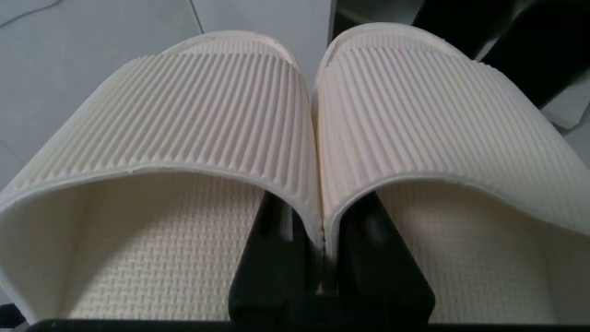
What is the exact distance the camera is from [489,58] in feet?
1.201

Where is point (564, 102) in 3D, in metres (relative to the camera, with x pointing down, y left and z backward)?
(-0.073, -0.318, -0.353)

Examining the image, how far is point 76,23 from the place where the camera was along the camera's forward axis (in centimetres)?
101.5

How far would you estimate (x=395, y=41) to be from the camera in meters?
0.161

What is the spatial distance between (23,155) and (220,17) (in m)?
0.737

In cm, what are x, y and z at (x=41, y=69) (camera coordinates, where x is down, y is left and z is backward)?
(-29.8, 79.1, -94.2)

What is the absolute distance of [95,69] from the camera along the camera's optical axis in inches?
36.49

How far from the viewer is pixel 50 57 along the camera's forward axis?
959mm

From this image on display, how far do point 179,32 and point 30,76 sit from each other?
1.563 feet

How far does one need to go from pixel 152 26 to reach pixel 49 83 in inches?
14.09

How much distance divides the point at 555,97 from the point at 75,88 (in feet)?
3.684

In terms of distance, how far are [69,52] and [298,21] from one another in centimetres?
94.5

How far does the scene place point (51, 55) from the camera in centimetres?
96.2

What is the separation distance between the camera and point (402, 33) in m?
0.164

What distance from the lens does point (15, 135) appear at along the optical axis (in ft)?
2.808

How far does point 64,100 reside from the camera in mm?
889

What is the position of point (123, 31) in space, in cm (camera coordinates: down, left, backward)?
(-43.5, 55.7, -98.4)
